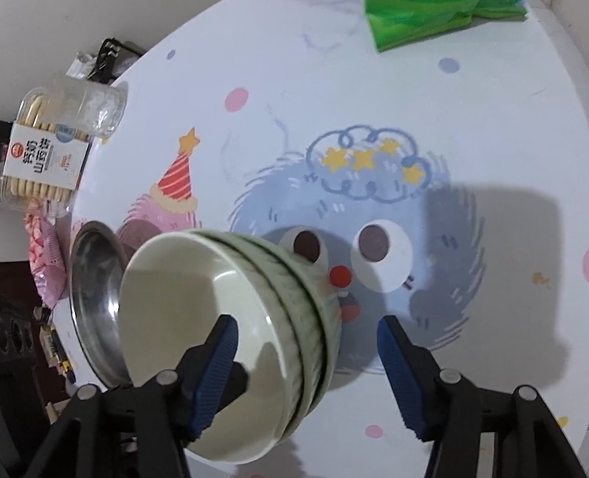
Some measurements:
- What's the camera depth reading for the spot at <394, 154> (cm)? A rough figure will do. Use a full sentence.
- The distance between the lens and the spot at <394, 154> is 16 cm.
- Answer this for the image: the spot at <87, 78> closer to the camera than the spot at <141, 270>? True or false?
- False
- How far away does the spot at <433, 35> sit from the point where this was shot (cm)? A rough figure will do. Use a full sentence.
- Seen from the camera, the spot at <433, 35> lies at a depth of 15 cm.
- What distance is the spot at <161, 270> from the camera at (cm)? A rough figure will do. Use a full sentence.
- The spot at <161, 270> appears at a camera distance of 15 cm.
